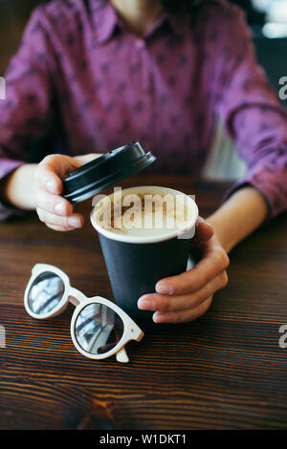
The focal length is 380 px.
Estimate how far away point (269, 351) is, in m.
0.354
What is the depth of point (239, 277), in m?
0.437
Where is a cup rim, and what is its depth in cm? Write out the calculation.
Position in the image: (147, 238)
Edge pixels: (97, 230), (197, 210)
Size in pixels = √((197 - 97)² + (230 - 210)²) = 102 px
Real size ≈ 8.3 cm
Depth = focal length × real size / size in pixels = 380 × 8.3 / 102 = 30.9 cm
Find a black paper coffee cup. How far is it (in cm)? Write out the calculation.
Position in the image: (144, 245)
Edge pixels: (125, 310), (162, 188)
Size in pixels = √((162 - 125)² + (310 - 188)²) = 127 px
Real size ≈ 11.1 cm
Depth = focal length × real size / size in pixels = 380 × 11.1 / 127 = 33.2 cm
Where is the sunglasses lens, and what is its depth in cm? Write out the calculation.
Position in the image: (99, 329)
Edge pixels: (98, 353), (99, 304)
Size in pixels = √((99 - 98)² + (353 - 304)²) = 49 px
Real size ≈ 4.7 cm
Depth = focal length × real size / size in pixels = 380 × 4.7 / 49 = 36.4 cm
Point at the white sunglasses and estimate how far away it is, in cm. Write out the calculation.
Position in the image: (86, 317)
Edge pixels: (30, 279), (128, 358)
Size in pixels = √((128 - 30)² + (358 - 279)²) = 126 px
Real size ≈ 12.0 cm
Depth = focal length × real size / size in pixels = 380 × 12.0 / 126 = 36.2 cm
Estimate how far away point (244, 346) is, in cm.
35.8
